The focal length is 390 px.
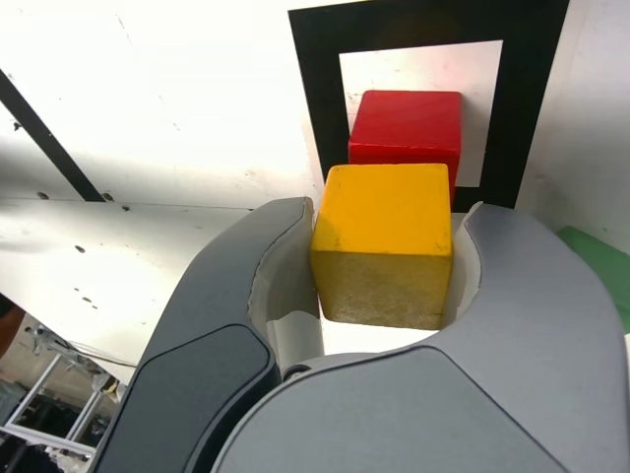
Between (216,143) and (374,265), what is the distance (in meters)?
0.14

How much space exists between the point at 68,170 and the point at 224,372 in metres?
0.26

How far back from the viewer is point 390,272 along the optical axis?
0.10m

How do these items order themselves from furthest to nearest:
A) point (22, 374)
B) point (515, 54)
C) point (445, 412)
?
point (22, 374) → point (515, 54) → point (445, 412)

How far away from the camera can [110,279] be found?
378mm

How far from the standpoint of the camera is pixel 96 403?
11.856 feet

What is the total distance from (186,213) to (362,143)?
163 millimetres

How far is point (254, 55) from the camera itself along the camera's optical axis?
0.17 meters

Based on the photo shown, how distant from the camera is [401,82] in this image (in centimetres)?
15.9

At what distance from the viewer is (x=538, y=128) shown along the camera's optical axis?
16.0cm

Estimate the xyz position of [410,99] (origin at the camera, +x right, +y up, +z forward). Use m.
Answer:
(0.040, 0.056, 0.157)

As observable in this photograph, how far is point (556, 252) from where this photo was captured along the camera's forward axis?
3.10 inches

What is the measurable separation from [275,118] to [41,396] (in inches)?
193.32

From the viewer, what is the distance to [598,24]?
128mm

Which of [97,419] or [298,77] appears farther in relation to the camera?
[97,419]

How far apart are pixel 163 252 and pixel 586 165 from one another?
11.21 inches

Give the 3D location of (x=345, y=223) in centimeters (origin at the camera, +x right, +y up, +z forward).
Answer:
(0.9, 0.4, 10.9)

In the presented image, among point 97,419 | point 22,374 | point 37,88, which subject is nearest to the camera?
point 37,88

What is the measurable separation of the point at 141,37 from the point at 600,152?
0.681 ft

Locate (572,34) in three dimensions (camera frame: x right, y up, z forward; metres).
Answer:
(0.090, 0.070, 0.132)

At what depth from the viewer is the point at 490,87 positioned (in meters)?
0.15

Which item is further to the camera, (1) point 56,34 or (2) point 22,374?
(2) point 22,374
